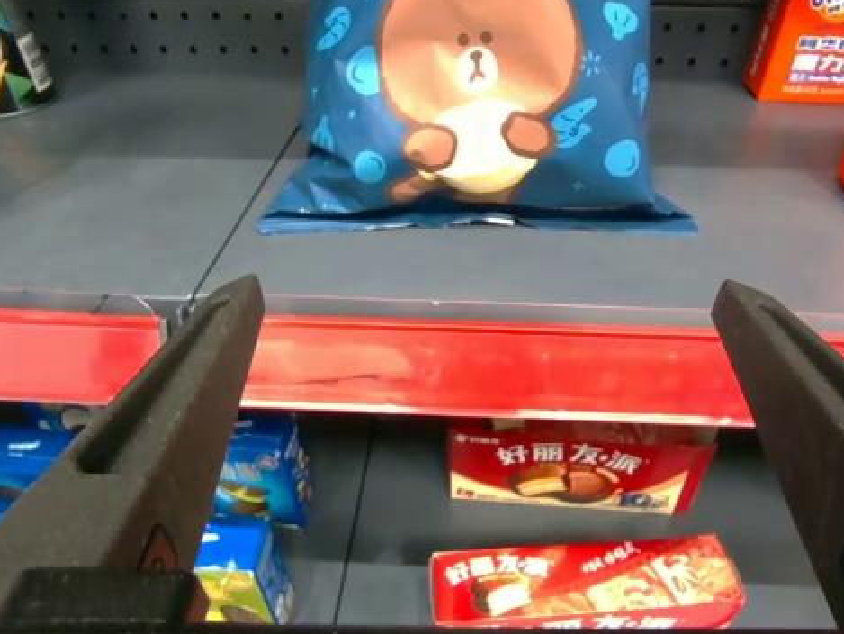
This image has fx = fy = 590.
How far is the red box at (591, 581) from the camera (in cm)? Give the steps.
Actual size ≈ 25.0 cm
Edges: (432, 581), (740, 581)
Apparent size = 740 − 432 = 308 px
Distance from the camera = focal length × actual size ÷ apparent size = 590 × 25.0 ÷ 308 = 47.9 cm
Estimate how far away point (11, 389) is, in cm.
25.9
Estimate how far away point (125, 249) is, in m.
0.283
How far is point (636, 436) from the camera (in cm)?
57.0
